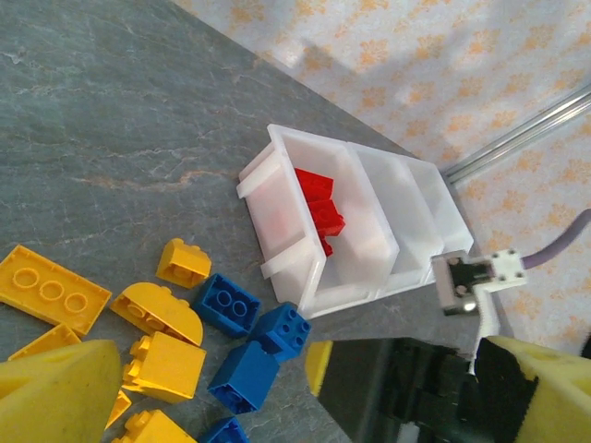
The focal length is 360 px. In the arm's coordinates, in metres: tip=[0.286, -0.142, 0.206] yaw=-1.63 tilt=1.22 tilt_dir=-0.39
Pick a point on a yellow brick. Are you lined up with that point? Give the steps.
Yellow brick: pixel (164, 368)
Going straight down, the gripper lands at: (82, 431)
Error right in the image ~ 0.030 m
Error up in the image ~ 0.035 m
Image right, in the arm's axes = (cos(yaw), sin(yaw)) = (cos(-1.63), sin(-1.63)) = (-0.059, -0.998)
Image up, in the arm's axes = (-sin(yaw), cos(yaw)) = (0.998, -0.059)
Move = error right * image right + error up * image up = 0.030 * (-0.059, -0.998) + 0.035 * (0.998, -0.059) = (0.033, -0.032) m
Target = tip + move = (0.286, -0.142) + (0.033, -0.032) = (0.319, -0.174) m
Distance to move = sqrt(0.033**2 + (-0.032)**2) = 0.046 m
Lined up (within 0.02 m)? 0.046 >= 0.02, so no
